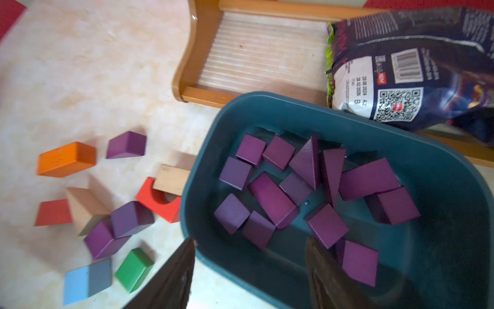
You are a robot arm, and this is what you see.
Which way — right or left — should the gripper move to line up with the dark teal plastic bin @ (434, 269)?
Right.

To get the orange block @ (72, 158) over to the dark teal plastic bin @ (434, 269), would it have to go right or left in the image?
Right.

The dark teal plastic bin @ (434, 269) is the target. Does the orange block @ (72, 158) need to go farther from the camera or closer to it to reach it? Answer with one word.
Closer.

